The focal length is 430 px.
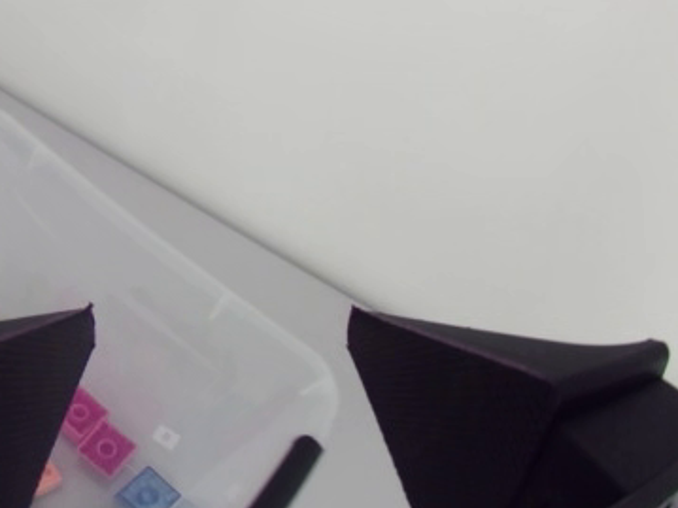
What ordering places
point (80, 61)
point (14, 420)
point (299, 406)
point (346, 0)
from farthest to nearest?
1. point (80, 61)
2. point (346, 0)
3. point (299, 406)
4. point (14, 420)

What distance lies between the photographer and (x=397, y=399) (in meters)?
0.088

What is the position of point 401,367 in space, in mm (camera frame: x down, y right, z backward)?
(23, 14, -87)

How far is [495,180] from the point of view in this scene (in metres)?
0.415

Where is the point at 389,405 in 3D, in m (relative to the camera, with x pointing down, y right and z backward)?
(0.033, 0.013, -0.091)

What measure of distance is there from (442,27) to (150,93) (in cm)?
34.0

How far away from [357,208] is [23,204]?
336mm

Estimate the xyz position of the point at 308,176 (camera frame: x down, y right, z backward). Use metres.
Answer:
(-0.084, -0.032, -0.463)

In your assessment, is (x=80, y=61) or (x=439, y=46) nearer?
(x=439, y=46)

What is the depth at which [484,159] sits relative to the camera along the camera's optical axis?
0.406m

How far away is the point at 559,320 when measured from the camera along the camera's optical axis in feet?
1.579

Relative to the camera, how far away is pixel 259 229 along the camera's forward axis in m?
0.515

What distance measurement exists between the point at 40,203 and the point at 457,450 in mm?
246

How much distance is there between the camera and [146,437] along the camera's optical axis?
27.4 cm

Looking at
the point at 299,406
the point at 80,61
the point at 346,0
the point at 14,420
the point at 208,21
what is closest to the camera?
the point at 14,420

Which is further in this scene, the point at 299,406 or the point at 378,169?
the point at 378,169

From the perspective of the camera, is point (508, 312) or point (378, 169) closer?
point (378, 169)

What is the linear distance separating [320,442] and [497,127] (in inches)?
13.35

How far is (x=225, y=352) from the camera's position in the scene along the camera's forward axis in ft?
0.656

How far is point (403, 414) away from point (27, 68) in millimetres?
664

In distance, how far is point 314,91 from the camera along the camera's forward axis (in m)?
0.410

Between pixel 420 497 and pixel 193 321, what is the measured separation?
0.495 ft

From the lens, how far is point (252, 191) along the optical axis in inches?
19.30
